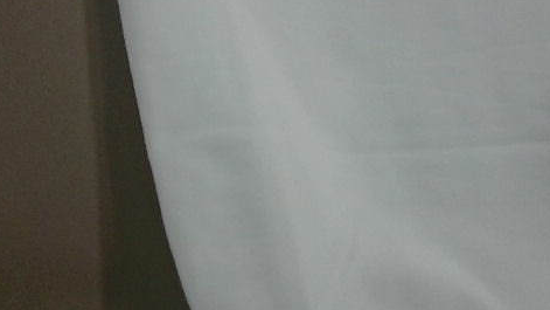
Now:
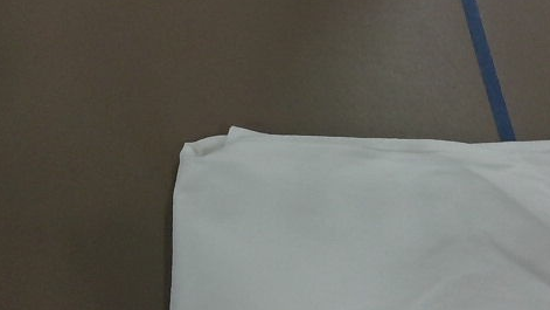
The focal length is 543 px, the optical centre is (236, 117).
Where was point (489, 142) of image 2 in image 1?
out of view
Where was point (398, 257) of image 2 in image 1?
out of view
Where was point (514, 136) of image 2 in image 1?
out of view
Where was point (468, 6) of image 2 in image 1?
out of view
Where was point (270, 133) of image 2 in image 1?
out of view
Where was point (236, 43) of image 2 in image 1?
out of view
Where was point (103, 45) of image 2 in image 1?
out of view
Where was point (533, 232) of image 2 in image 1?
out of view
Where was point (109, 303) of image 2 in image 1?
out of view
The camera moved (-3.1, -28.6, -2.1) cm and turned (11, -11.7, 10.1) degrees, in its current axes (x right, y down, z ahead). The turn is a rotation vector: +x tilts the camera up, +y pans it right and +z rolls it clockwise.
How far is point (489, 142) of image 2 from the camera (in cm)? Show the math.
Match in image 1: out of view, so can't triangulate
Depth: about 33.3 cm
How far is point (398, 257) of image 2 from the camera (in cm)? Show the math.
Match in image 1: out of view, so can't triangulate
Depth: about 30.4 cm
